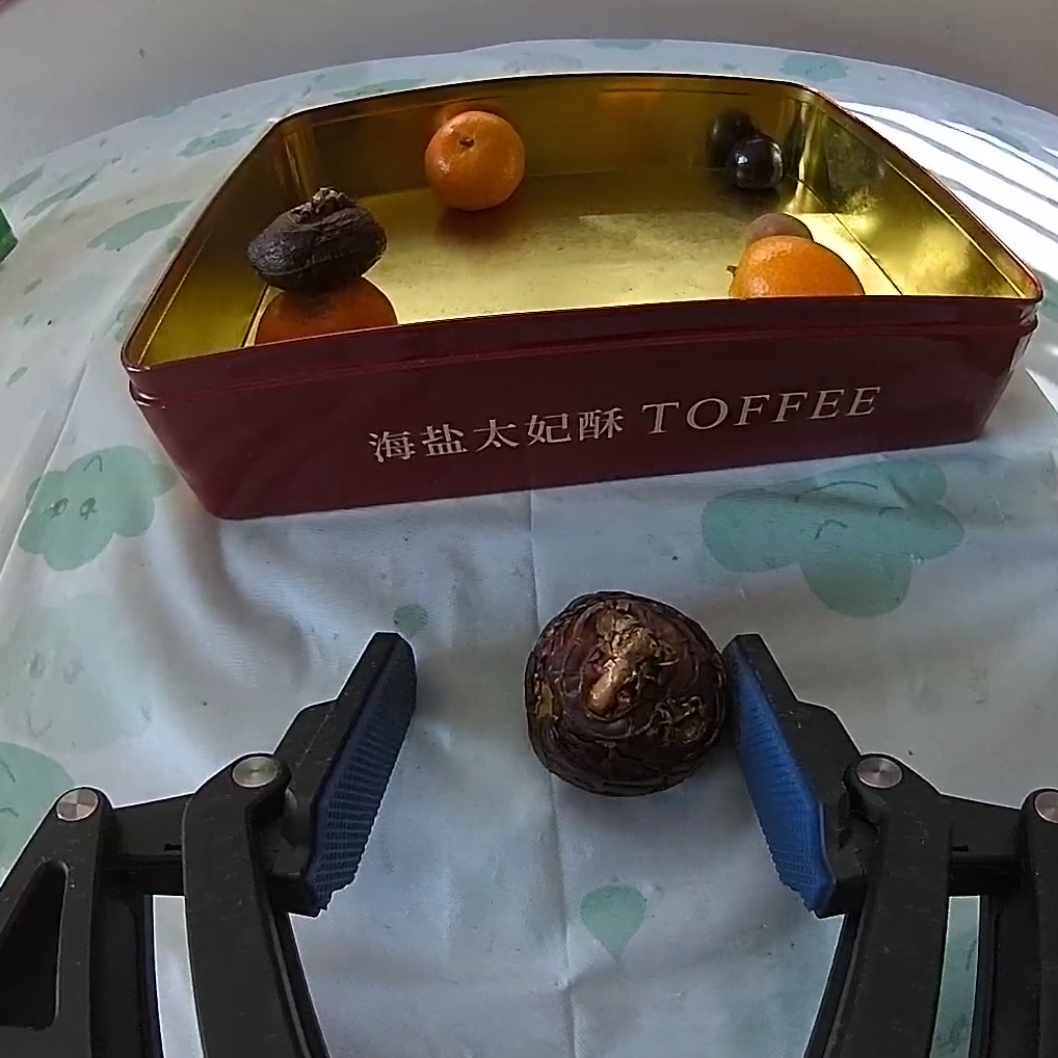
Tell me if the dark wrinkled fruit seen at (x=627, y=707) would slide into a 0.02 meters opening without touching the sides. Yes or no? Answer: no
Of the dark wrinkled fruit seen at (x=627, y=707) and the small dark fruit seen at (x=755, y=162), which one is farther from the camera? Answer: The small dark fruit, it's more distant.
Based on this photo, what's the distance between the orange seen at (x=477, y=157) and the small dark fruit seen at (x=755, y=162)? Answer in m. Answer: It's about 0.120 meters.
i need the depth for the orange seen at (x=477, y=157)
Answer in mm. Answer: Depth: 223 millimeters.
